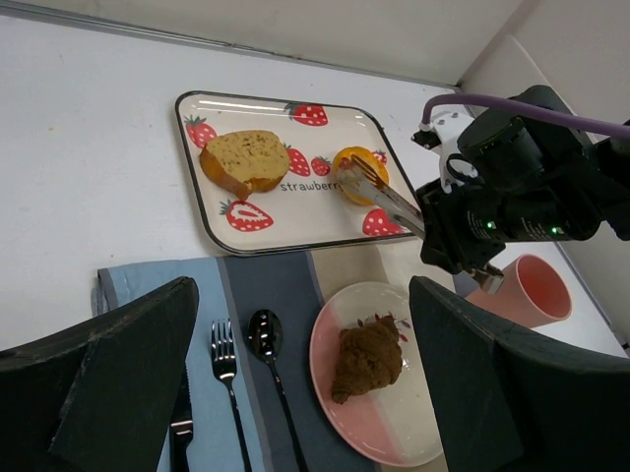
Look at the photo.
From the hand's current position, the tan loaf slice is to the left.
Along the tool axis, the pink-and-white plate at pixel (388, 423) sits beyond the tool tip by 2.6 cm.
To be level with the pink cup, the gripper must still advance 13.0 cm.
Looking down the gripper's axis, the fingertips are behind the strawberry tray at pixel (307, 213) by 27.9 cm.
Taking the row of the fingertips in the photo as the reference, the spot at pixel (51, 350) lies below it.
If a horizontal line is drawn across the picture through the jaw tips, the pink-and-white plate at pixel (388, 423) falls below it.
